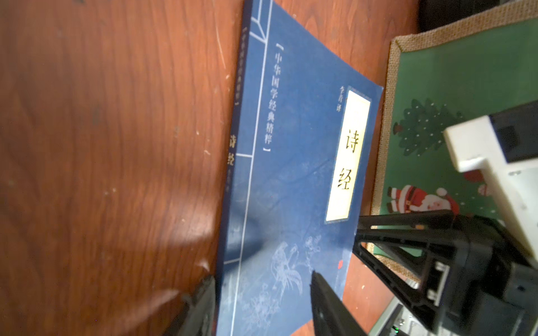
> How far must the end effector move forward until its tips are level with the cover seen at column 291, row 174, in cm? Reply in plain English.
In the pointing direction, the distance still to close between the jaws and the cover seen at column 291, row 174 is 3.6 centimeters.
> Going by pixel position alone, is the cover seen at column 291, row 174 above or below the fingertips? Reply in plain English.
In the photo, the cover seen at column 291, row 174 is above the fingertips.
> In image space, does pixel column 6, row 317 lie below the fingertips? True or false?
True.
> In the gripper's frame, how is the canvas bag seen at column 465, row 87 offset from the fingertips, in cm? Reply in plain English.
The hand-frame displacement from the fingertips to the canvas bag seen at column 465, row 87 is 17.4 centimeters to the right, 7.6 centimeters up and 11.5 centimeters forward.
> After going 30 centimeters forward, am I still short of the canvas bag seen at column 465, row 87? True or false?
False.
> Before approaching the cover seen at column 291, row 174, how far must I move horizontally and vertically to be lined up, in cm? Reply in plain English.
To center the cover seen at column 291, row 174 on the tool axis, the gripper moves 1.5 centimeters to the right and 3.6 centimeters up.
